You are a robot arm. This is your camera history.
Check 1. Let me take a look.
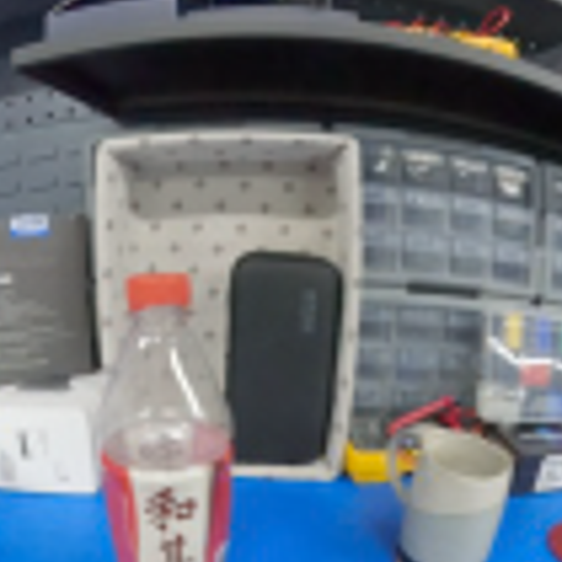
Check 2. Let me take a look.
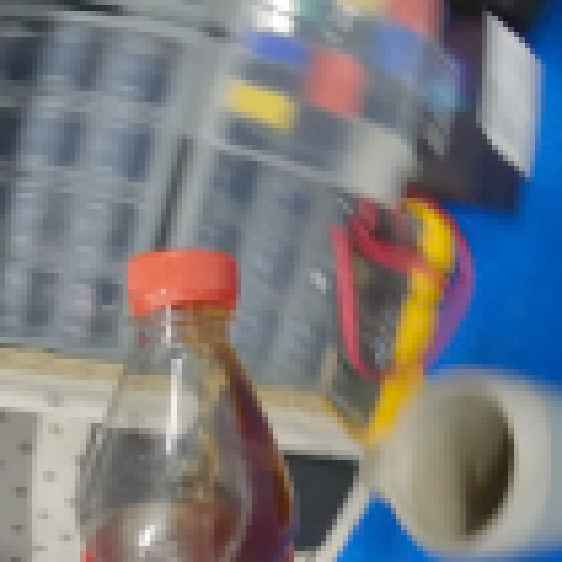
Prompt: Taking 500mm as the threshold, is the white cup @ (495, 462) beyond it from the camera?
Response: no

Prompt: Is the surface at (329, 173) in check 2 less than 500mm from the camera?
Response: yes

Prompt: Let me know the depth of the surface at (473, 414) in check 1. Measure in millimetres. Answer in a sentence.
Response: It's roughly 503mm from the lens.

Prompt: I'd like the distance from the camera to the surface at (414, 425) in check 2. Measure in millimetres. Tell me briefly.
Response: 190mm, roughly.

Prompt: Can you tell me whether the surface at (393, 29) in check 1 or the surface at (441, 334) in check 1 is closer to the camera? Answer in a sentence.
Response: The surface at (393, 29) in check 1 is nearer the lens.

